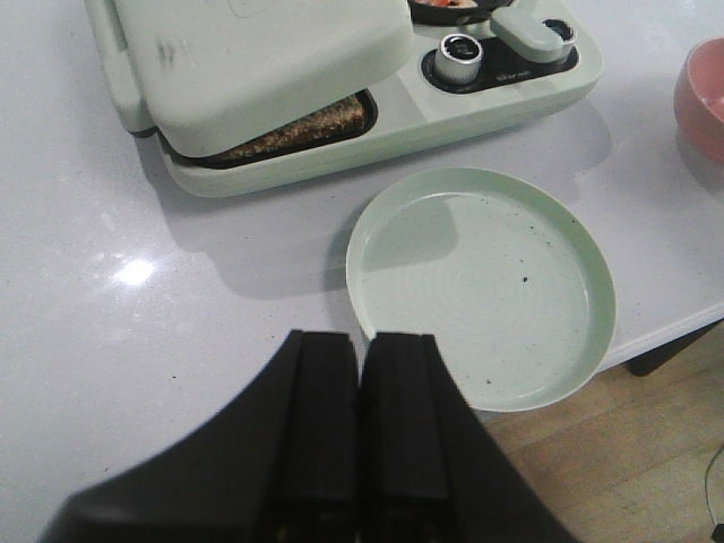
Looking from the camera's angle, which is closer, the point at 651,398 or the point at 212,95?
the point at 212,95

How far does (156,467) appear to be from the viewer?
69 millimetres

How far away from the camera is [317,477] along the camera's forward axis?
0.074 metres

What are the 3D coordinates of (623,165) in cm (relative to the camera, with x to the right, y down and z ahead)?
(21.7, -6.7, 46.5)

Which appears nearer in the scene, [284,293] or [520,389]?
[520,389]

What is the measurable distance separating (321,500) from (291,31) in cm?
29.8

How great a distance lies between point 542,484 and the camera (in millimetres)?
1070

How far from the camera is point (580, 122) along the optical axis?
486mm

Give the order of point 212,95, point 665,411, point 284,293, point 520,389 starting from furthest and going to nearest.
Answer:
point 665,411, point 284,293, point 520,389, point 212,95

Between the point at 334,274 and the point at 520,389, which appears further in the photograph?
the point at 334,274

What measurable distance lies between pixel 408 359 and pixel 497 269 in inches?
11.91

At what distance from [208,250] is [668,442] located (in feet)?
3.674

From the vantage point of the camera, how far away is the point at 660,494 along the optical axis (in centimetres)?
108.3

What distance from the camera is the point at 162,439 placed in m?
0.317

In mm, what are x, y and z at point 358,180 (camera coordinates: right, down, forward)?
(-4, -51, 427)

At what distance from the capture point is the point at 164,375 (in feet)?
1.103

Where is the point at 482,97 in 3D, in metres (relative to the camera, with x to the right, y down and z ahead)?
(0.087, -0.108, 0.404)

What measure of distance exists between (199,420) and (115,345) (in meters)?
0.071

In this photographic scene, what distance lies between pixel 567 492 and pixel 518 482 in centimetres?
114.8

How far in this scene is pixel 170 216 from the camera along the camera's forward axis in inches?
15.50

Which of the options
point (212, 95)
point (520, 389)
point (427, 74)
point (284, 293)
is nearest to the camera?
point (212, 95)

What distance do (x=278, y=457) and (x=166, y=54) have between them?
1.007 feet

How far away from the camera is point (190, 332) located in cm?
35.2
